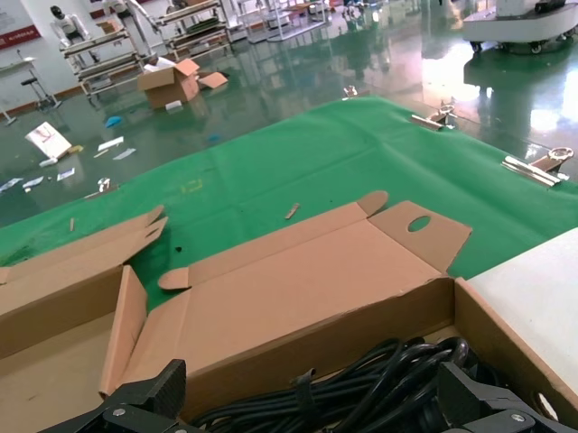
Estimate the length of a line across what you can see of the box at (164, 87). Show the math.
Actual span ≈ 60.0 cm
Edges: (146, 94), (195, 77)
Span in the image = √((195 - 146)² + (94 - 77)²) = 52 px
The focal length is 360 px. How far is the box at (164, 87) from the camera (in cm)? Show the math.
Distance from the camera = focal length · actual span / span in the image = 360 · 60.0 / 52 = 415.4 cm
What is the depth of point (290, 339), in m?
0.271
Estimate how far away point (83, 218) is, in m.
0.675
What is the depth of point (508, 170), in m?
0.457
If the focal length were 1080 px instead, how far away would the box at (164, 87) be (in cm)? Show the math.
Distance from the camera = focal length · actual span / span in the image = 1080 · 60.0 / 52 = 1246.2 cm
